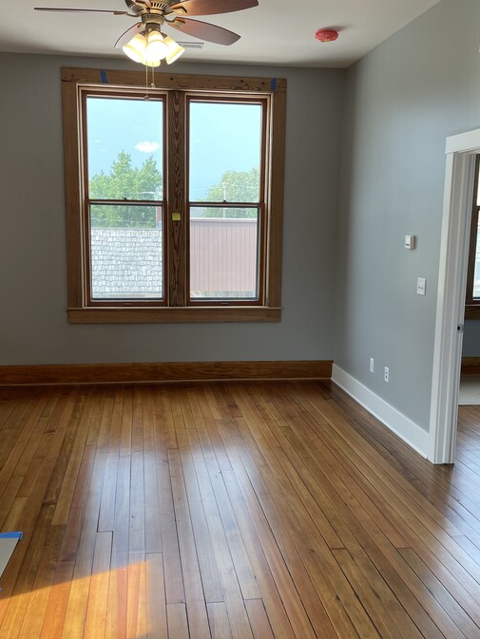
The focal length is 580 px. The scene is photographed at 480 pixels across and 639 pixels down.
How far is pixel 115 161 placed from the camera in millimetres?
5370

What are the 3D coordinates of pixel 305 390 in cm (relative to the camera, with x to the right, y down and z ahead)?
(61, 67, 551)

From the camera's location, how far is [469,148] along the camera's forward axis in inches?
136

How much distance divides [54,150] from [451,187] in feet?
11.1

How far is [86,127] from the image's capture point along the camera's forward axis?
5286mm

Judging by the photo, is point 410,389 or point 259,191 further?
point 259,191

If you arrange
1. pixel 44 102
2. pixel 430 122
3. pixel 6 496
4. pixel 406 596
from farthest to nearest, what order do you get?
pixel 44 102 > pixel 430 122 > pixel 6 496 > pixel 406 596

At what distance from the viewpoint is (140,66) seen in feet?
17.0

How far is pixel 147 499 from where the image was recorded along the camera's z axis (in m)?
3.26

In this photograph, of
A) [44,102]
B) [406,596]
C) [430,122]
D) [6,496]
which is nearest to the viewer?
[406,596]

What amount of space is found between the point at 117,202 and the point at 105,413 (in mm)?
1978

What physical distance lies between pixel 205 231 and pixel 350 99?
5.89 ft

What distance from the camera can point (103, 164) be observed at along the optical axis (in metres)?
5.36

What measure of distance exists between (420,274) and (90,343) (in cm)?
304

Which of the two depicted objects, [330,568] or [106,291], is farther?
[106,291]

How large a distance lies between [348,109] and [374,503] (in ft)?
12.1

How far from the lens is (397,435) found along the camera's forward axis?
4.39m

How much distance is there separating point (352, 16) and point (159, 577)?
3.75 m

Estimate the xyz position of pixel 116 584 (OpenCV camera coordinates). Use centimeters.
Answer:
(-53, 114, 249)

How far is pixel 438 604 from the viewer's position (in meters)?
2.43

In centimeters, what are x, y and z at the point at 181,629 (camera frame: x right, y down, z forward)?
(-23, 118, 223)

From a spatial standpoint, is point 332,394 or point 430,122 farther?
point 332,394

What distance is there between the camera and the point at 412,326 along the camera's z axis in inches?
166
